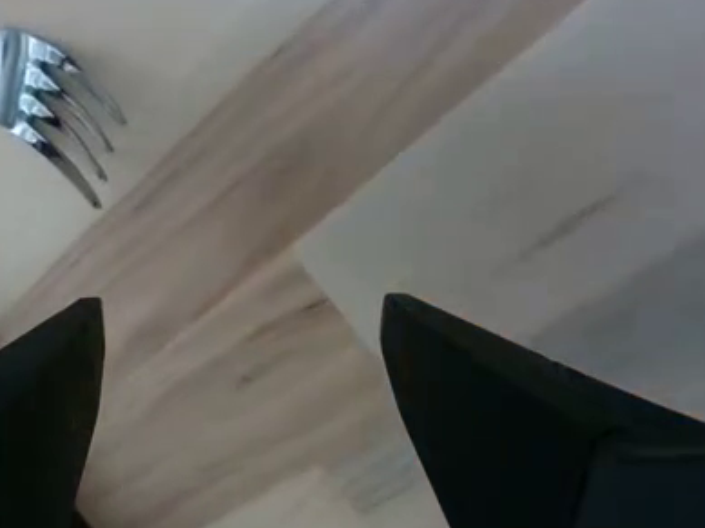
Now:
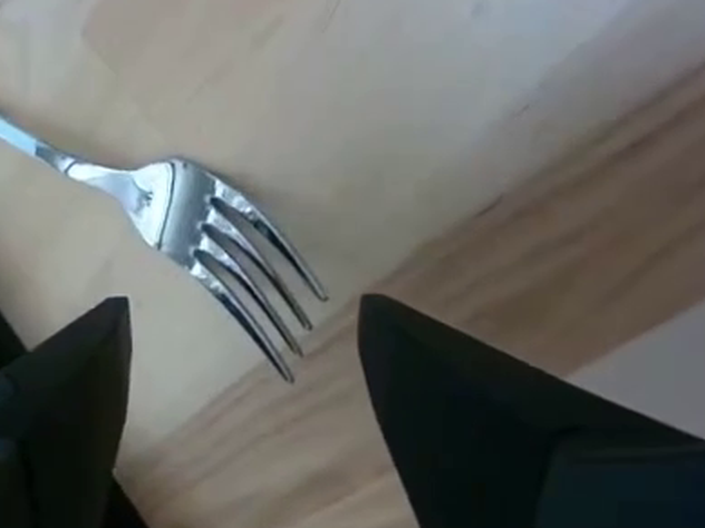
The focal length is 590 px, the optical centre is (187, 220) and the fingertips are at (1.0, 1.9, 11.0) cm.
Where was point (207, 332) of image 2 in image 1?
[47, 203]
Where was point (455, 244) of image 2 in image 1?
[252, 88]
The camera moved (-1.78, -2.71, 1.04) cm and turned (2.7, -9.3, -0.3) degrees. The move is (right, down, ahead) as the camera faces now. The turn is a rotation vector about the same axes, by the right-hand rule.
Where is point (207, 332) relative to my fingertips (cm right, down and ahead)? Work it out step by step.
Match in image 1: (47, 203)
Lens distortion: small
Without the rotation = (47, 203) rotated by (-2.7, 9.3, 0.3) degrees = (145, 230)
Parallax in y = 230 - 332 = -102 px
Pixels from centre = 230 - 220 = 10 px
Depth = (focal length · move down - pixels from centre · move ahead) / parallax = (590 · (-2.71) - 10 · 1.04) / (-102) = (-1598.9 - 10.4) / (-102) = -1609.3 / (-102) = 15.8 cm
Right of the camera = (x - centre x) · depth / focal length = (207 - 187) · 15.8 / 590 = 0.5 cm
Down from the camera = (y - centre y) · depth / focal length = (332 - 220) · 15.8 / 590 = 3.0 cm
Offset = (right, down, depth) - fingertips = (0.5, 3.0, 15.8) - (1.0, 1.9, 11.0) = (-0.5, 1.1, 4.8) cm
Between the fingers? no
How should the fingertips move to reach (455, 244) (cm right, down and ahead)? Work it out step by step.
Match in image 1: (252, 88)
Lens distortion: small
Without the rotation = (252, 88) rotated by (-2.7, 9.3, 0.3) degrees = (351, 114)
Parallax in y = 114 - 244 = -130 px
Pixels from centre = 114 - 220 = -106 px
Depth = (focal length · move down - pixels from centre · move ahead) / parallax = (590 · (-2.71) - (-106) · 1.04) / (-130) = (-1598.9 - (-110.24)) / (-130) = -1488.66 / (-130) = 11.5 cm
Right of the camera = (x - centre x) · depth / focal length = (455 - 187) · 11.5 / 590 = 5.2 cm
Down from the camera = (y - centre y) · depth / focal length = (244 - 220) · 11.5 / 590 = 0.5 cm
Offset = (right, down, depth) - fingertips = (5.2, 0.5, 11.5) - (1.0, 1.9, 11.0) = (4.2, -1.4, 0.5) cm
Between the fingers? maybe
